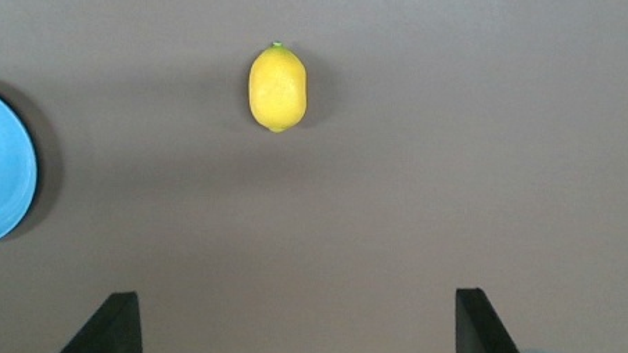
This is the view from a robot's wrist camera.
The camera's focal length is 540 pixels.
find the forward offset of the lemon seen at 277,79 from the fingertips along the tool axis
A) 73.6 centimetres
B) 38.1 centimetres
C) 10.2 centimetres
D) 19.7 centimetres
B
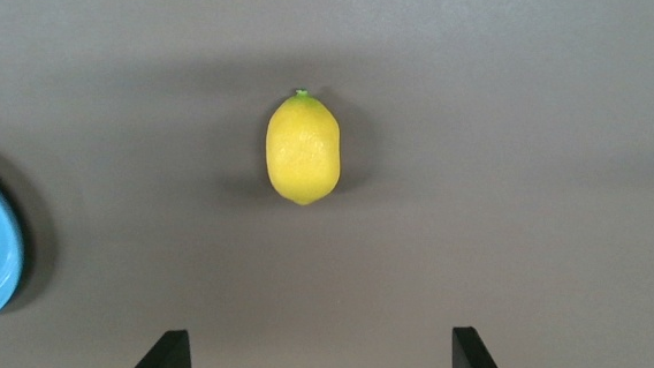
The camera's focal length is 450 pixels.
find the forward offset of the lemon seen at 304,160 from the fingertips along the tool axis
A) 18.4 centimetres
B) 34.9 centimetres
A
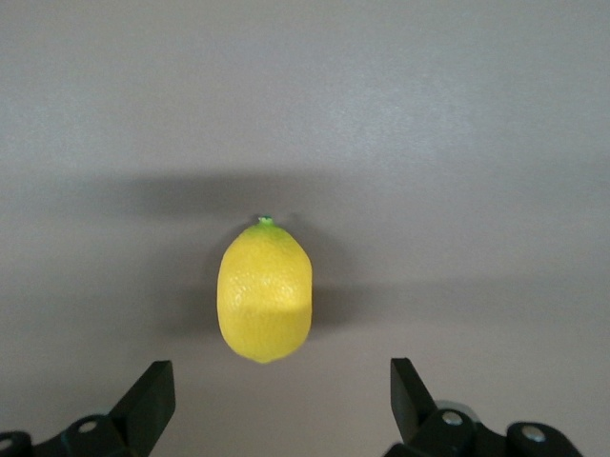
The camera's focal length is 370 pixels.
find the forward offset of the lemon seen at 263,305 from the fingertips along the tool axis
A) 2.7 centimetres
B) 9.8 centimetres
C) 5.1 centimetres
C
